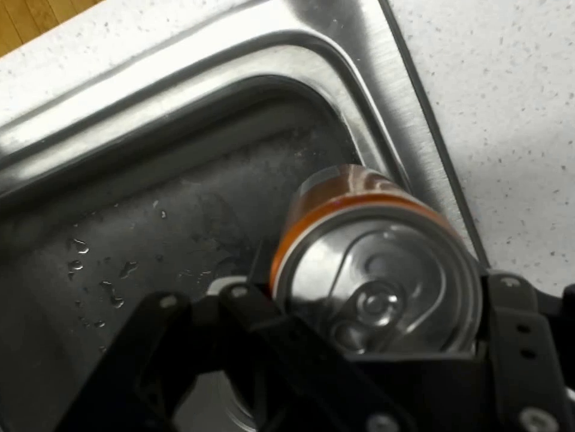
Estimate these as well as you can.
<question>Along the viewing direction, how far away is the point at column 356, row 360 in cm? Number only.</question>
<answer>10.0</answer>
<question>between the point at column 420, row 86 and the point at column 254, row 215 which is further from camera</question>
<answer>point at column 254, row 215</answer>
<question>How far is the point at column 3, row 233 from where the picture was taken in cm? Number only.</question>
<answer>40.4</answer>
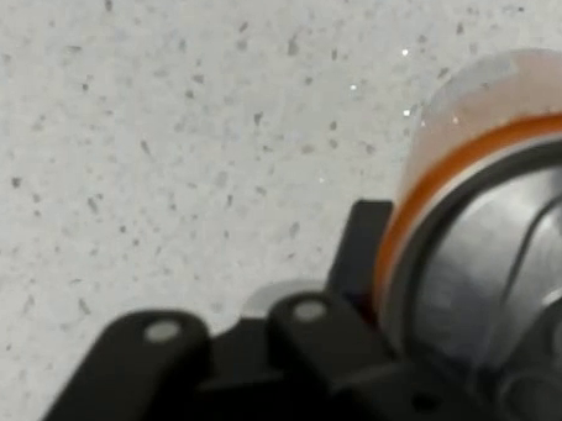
<question>Along the viewing direction, how far away is the point at column 63, row 105 in cm? Number only.</question>
<answer>23.9</answer>
<question>How far is the point at column 299, row 166 from where the picture was taken in cm? Number only.</question>
<answer>22.8</answer>
